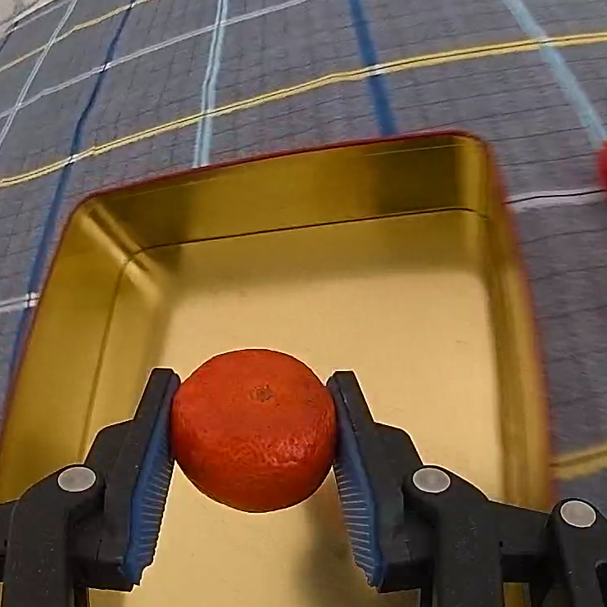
Prompt: What's the camera depth reading for the large orange fruit at (253, 423) (millimeters)?
Response: It's about 92 mm away.

Prompt: Estimate the large orange fruit at (253, 423)'s real width, not how big it looks in the image. Report lengths in millimeters.
Response: I'd estimate 32 mm.

